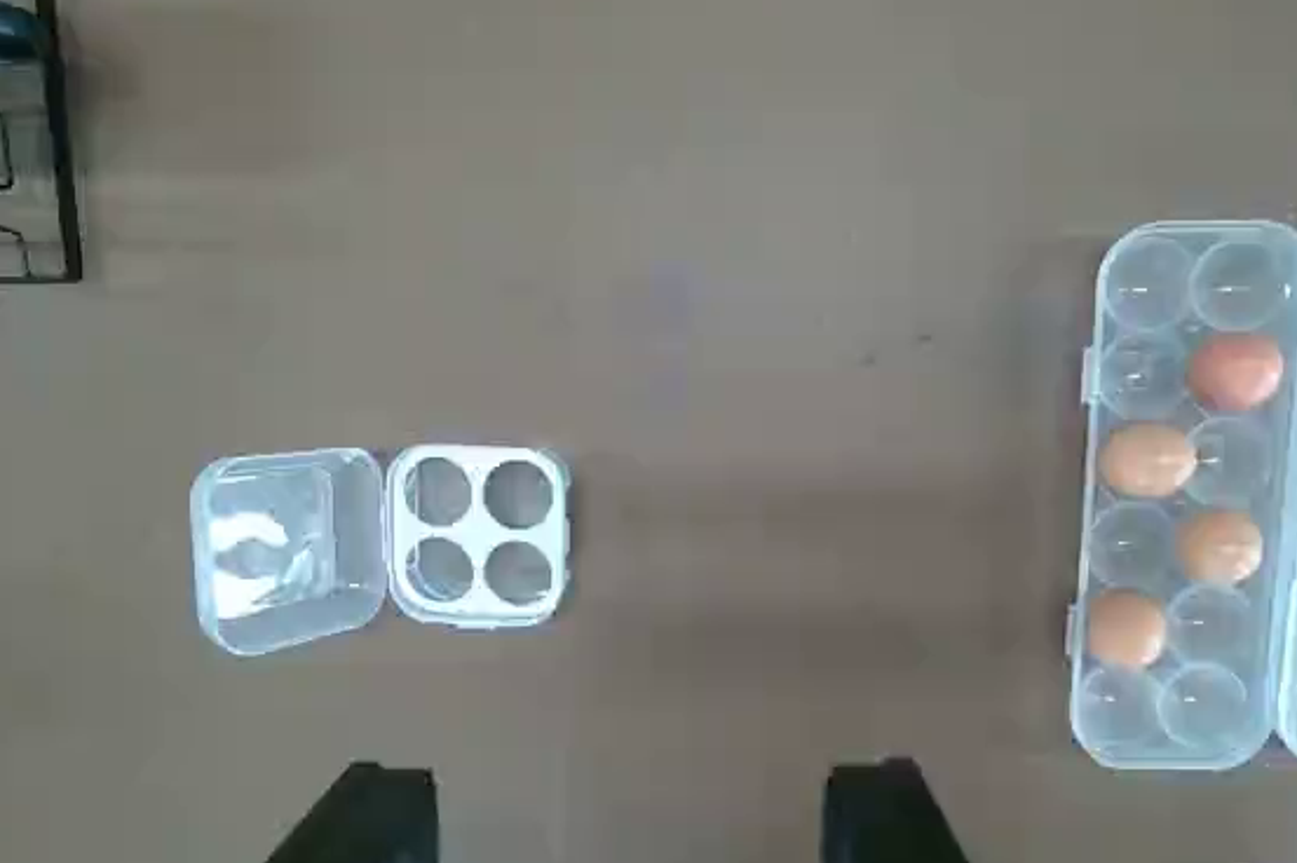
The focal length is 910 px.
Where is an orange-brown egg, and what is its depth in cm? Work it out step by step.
Position in the image: (1126, 624)
Endpoints: (1120, 664), (1132, 592)
Size in the image = √((1132 - 1120)² + (664 - 592)²) = 73 px
Real size ≈ 4.0 cm
Distance from the camera = focal length · real size / size in the image = 910 · 4.0 / 73 = 49.9 cm
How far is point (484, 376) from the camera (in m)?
0.537
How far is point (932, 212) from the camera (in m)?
0.509
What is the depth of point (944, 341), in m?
0.520
